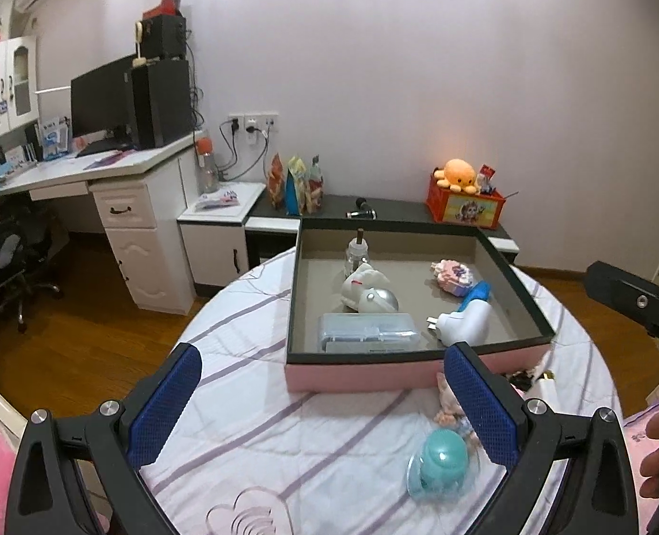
> Estimate depth: pixel (x=399, y=287).
(a) 0.074 meters
(b) 0.220 meters
(c) 0.381 meters
(d) 0.127 meters
c
> What distance is pixel (x=424, y=133) from the camera at?
(a) 1.202 meters
(b) 0.487 meters
(c) 0.310 meters
(d) 0.765 meters
a
> depth of pixel (x=540, y=231)
(a) 2.363 meters
(b) 3.909 meters
(c) 1.428 meters
c
> Work out how far pixel (x=353, y=183) is from the camera's viewpoint.
(a) 2.158 meters
(b) 1.368 meters
b
> Between pixel (x=284, y=446) and pixel (x=213, y=46), what's closest to the camera?
(a) pixel (x=284, y=446)
(b) pixel (x=213, y=46)
a
> Could you estimate how far pixel (x=550, y=304) is from the camera?
(a) 0.513 meters
(b) 0.358 meters
b
> Kindly provide the distance between pixel (x=284, y=446) and pixel (x=353, y=183).
(a) 0.683 meters
(b) 0.361 meters
(c) 1.291 meters
(d) 2.443 meters
c
